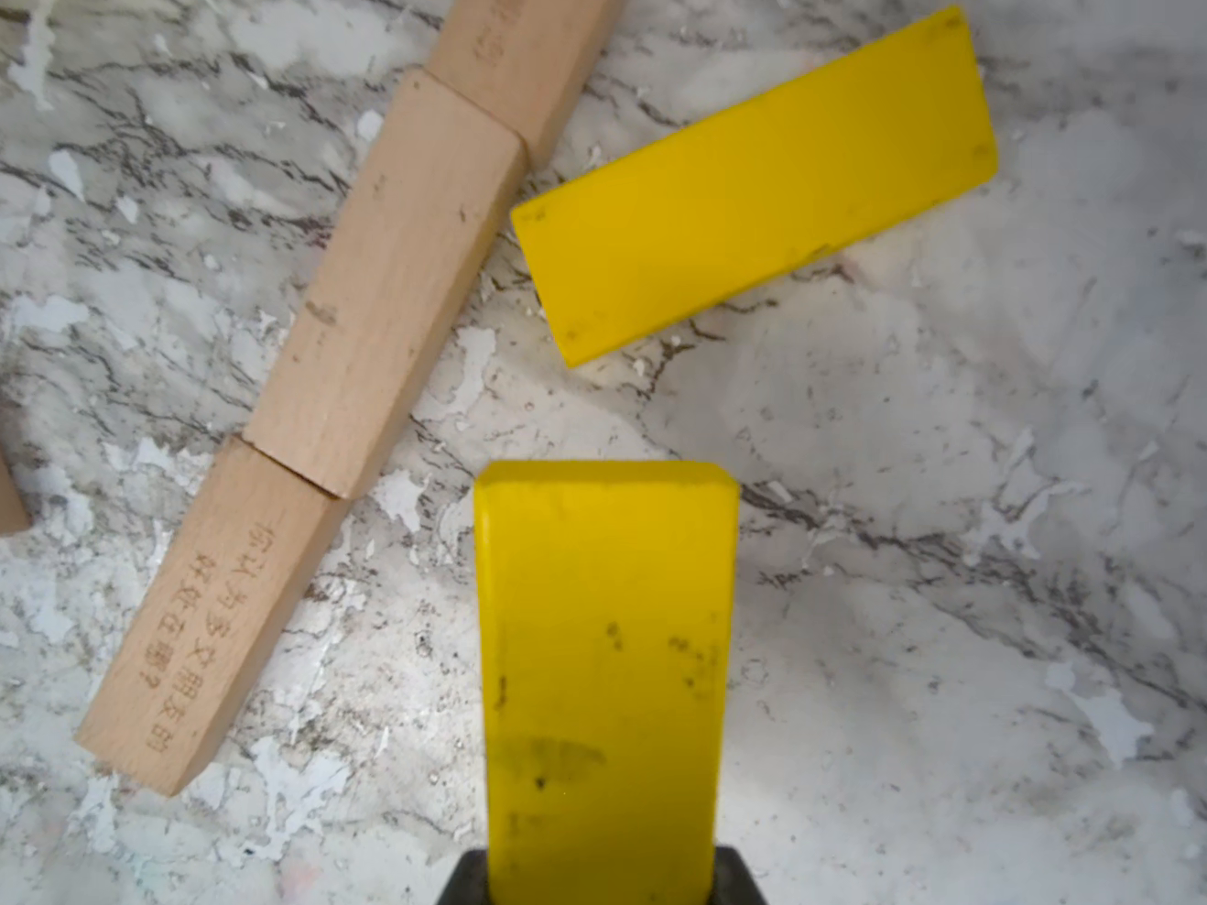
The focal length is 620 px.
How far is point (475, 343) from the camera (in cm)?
13.8
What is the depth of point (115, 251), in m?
0.133
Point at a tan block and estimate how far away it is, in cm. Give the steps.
Location: (258, 529)
Opposite edges: (127, 774), (288, 471)
Size in the image = sqrt((288 - 127)^2 + (774 - 471)^2) = 343 px
Physical size: about 7.4 cm
Depth = focal length * physical size / size in the image = 620 * 7.4 / 343 = 13.4 cm
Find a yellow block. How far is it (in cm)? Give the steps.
Location: (863, 144)
Opposite edges: (538, 291), (981, 88)
Size in the image = sqrt((981 - 538)^2 + (291 - 88)^2) = 487 px
Physical size: about 9.0 cm
Depth = focal length * physical size / size in the image = 620 * 9.0 / 487 = 11.5 cm
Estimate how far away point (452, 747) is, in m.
0.152
